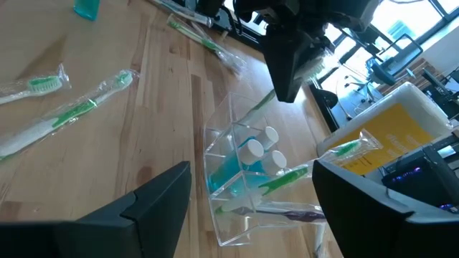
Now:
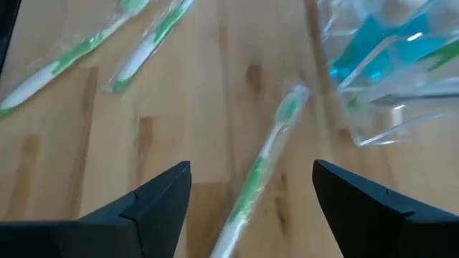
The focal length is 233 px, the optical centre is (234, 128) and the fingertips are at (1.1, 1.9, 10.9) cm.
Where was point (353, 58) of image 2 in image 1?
[222, 177]
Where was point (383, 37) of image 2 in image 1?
[240, 169]
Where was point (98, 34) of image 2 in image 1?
out of view
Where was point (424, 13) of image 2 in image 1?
[261, 160]
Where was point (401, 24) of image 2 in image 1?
[250, 164]
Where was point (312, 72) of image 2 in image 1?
[192, 180]
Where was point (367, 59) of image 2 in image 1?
[230, 180]
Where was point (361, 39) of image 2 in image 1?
[227, 166]
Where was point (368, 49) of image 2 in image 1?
[232, 174]
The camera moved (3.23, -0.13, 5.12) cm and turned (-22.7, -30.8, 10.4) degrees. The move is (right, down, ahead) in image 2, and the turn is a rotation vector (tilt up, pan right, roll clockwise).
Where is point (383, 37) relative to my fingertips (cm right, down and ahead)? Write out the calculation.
Same point in image 1: (240, 169)
Lens distortion: small
With the camera's turn undone = (240, 169) rotated by (22.7, 30.8, -10.4) degrees = (383, 57)
Disparity in y = 57 - 37 = 20 px
Pixels from centre = 57 - 128 = -71 px
Depth = (focal length × move down - pixels from centre × move ahead) / disparity = (233 × (-0.13) - (-71) × 5.12) / 20 = (-30.29 - (-363.52)) / 20 = 333.23 / 20 = 16.7 cm
Right of the camera = (x - centre x) × depth / focal length = (383 - 234) × 16.7 / 233 = 10.7 cm
Down from the camera = (y - centre y) × depth / focal length = (37 - 128) × 16.7 / 233 = -6.5 cm
Offset = (right, down, depth) - fingertips = (10.7, -6.5, 16.7) - (1.1, 1.9, 10.9) = (9.6, -8.4, 5.8) cm
If I closed now, would that point be between the fingertips? no
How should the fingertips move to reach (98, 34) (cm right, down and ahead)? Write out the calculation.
Same point in image 1: out of view, so can't triangulate
Estimated depth ≈ 23.8 cm
Right of the camera ≈ -14.0 cm
Down from the camera ≈ -9.8 cm
Offset = (right, down, depth) - fingertips = (-14.0, -9.8, 23.8) - (1.1, 1.9, 10.9) = (-15.1, -11.7, 12.9) cm
If I closed now, would that point be between the fingertips? no
